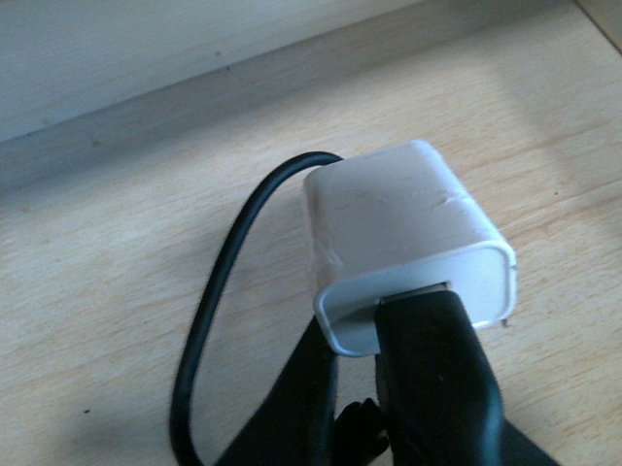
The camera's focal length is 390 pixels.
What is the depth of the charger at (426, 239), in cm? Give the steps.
Real size ≈ 3.6 cm
Opposite edges: (314, 265), (493, 224)
Apparent size = √((493 − 314)² + (265 − 224)²) = 184 px
Depth = focal length × real size / apparent size = 390 × 3.6 / 184 = 7.6 cm
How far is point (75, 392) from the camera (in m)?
0.15
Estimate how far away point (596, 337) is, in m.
0.16
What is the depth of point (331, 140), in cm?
20.1
